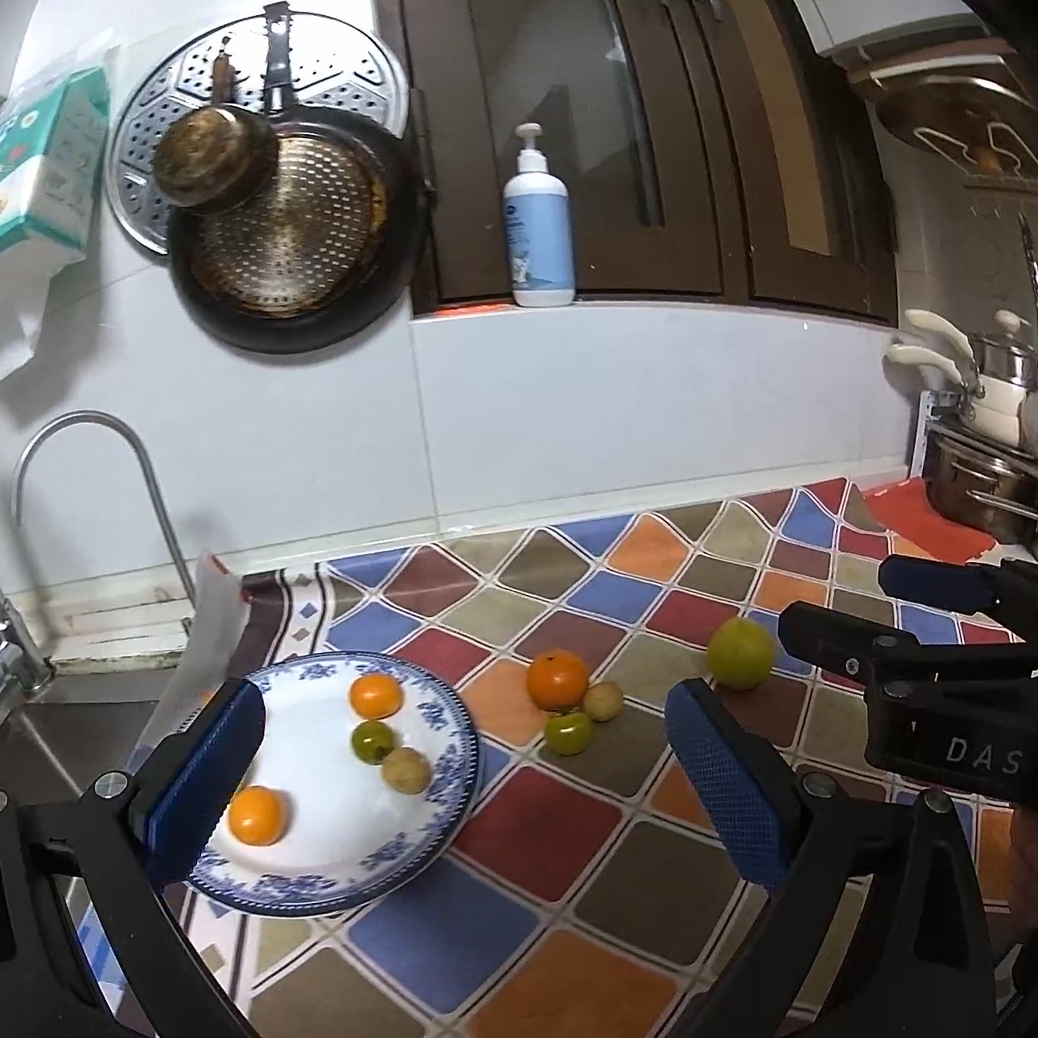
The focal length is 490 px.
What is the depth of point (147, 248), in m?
0.322
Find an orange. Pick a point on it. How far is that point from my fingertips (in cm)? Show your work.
Where the fingertips would meet: pixel (463, 670), depth: about 13.1 cm
Orange: pixel (556, 675), depth: about 30.0 cm
Forward = object depth - fingertip depth = 30.0 - 13.1 = 16.9 cm
Right of the fingertips: about 5.9 cm
Down from the fingertips: about 5.0 cm
Straight-line distance = sqrt(forward^2 + right^2 + down^2) = sqrt(16.9^2 + 5.9^2 + 5.0^2) = 18.6 cm
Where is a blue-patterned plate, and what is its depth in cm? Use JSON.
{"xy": [357, 837], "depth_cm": 23.1}
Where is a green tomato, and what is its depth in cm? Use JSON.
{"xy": [570, 733], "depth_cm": 26.8}
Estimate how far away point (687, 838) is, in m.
0.206
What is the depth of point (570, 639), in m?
0.380
